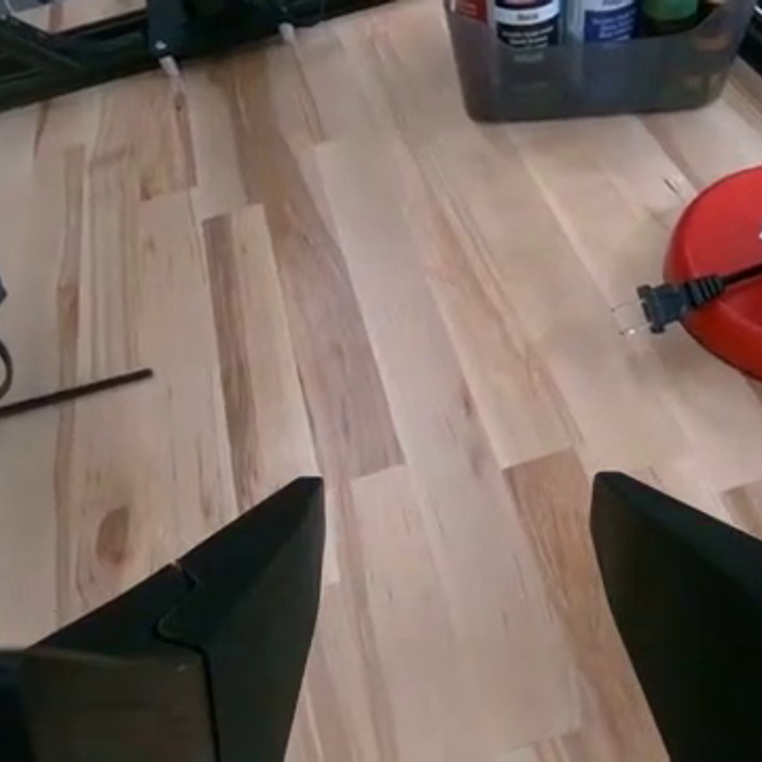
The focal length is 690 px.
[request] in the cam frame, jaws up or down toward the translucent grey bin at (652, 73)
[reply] Up.
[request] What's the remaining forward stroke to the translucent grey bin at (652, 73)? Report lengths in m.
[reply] 0.394 m.
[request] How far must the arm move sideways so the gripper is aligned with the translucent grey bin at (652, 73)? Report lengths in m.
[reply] 0.151 m right.
